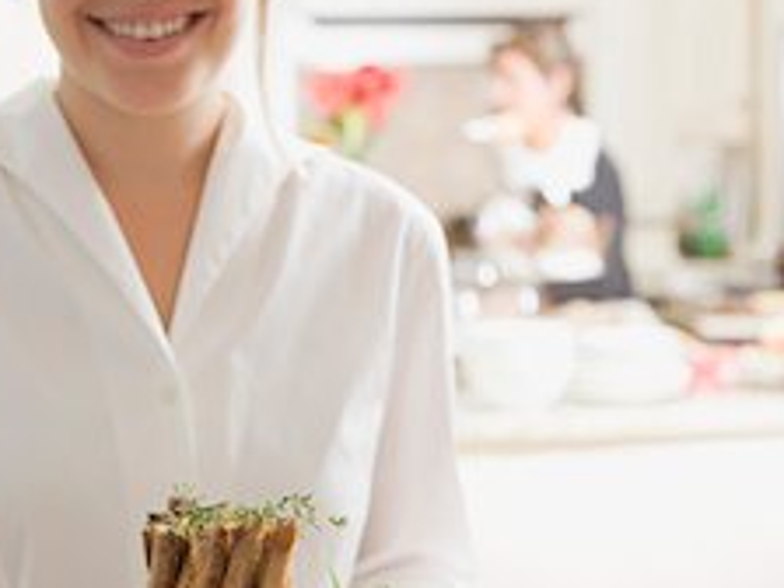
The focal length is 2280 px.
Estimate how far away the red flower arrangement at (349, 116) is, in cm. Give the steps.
Edge pixels: (306, 86), (403, 86)
Actual span ≈ 14.8 cm
Span in pixels = 403 - 306 = 97 px
Depth = focal length * actual span / span in pixels = 2280 * 14.8 / 97 = 347.9 cm
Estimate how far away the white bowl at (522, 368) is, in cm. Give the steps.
Edge pixels: (456, 363), (575, 363)
Actual span ≈ 14.7 cm
Span in pixels = 575 - 456 = 119 px
Depth = focal length * actual span / span in pixels = 2280 * 14.7 / 119 = 281.6 cm
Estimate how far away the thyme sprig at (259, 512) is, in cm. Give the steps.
Edge pixels: (149, 517), (344, 517)
Actual span ≈ 10.1 cm
Span in pixels = 344 - 149 = 195 px
Depth = focal length * actual span / span in pixels = 2280 * 10.1 / 195 = 118.1 cm
